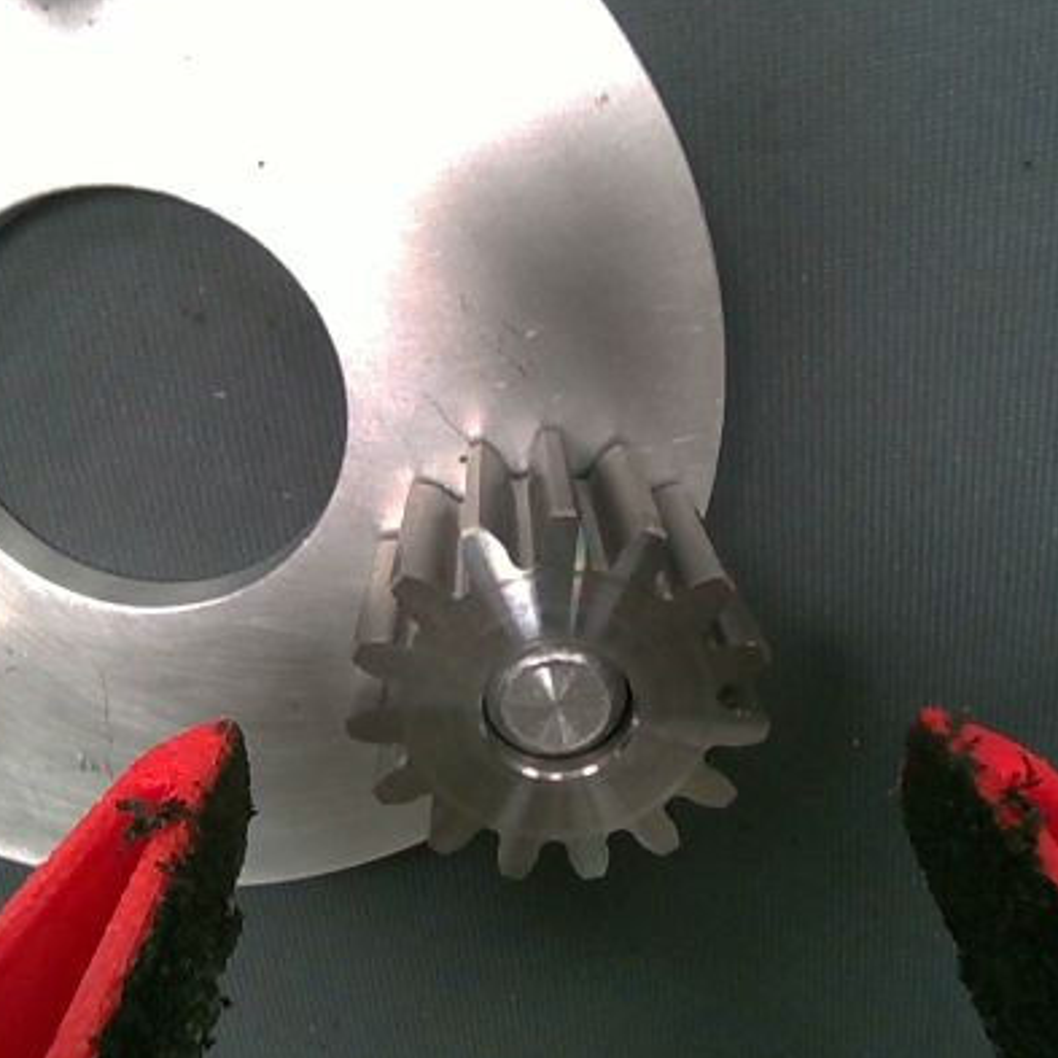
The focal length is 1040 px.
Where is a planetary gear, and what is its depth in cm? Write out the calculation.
Position in the image: (561, 652)
Edges: (356, 654), (765, 654)
Span in pixels = 765 - 356 = 409 px
Real span ≈ 3.9 cm
Depth = focal length * real span / span in pixels = 1040 * 3.9 / 409 = 9.9 cm
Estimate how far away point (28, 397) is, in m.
0.12
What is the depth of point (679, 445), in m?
0.12
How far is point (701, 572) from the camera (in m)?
0.10
